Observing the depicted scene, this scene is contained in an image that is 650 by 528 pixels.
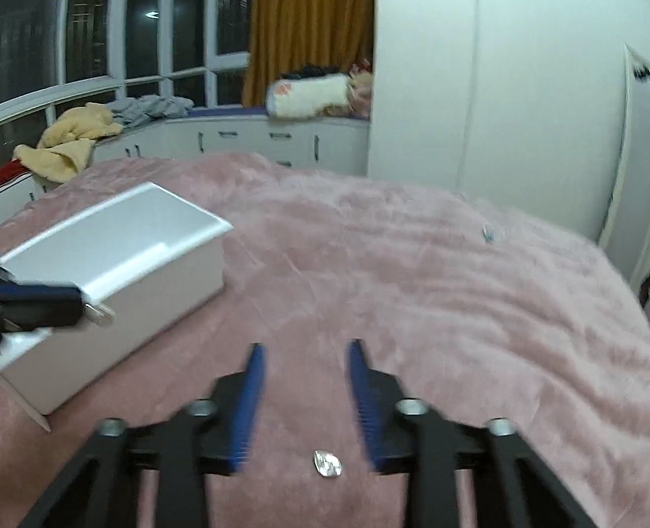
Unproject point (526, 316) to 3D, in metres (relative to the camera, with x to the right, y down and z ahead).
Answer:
(0.280, 0.070, 0.350)

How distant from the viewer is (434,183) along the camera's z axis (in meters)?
1.190

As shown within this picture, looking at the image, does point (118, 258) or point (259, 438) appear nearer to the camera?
point (259, 438)

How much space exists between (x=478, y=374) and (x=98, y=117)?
2.002m

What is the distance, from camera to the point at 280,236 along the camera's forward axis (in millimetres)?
484

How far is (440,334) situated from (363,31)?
193.9 centimetres

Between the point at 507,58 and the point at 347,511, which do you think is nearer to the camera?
the point at 347,511

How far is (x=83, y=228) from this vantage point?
0.299 m

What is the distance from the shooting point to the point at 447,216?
0.565 m

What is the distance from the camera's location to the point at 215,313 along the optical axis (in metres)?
0.341

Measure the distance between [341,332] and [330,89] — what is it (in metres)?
1.428

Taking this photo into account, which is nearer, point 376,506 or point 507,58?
point 376,506

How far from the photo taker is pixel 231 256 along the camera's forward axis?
0.430 m

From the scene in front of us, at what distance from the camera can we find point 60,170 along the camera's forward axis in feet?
3.374

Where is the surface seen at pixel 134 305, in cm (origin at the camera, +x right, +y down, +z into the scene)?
(-18.3, 4.0, 24.9)

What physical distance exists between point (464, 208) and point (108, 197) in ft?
2.824

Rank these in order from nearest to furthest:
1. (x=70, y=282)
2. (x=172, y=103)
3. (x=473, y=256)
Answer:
(x=70, y=282)
(x=473, y=256)
(x=172, y=103)

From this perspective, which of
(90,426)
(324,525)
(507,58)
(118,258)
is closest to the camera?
(324,525)

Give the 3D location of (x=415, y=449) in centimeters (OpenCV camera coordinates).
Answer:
(2.2, 4.4, 6.1)

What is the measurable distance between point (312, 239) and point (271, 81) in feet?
6.015

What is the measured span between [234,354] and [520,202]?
131.4 cm

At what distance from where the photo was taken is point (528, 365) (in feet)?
0.937

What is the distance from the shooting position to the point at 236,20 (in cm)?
176.6
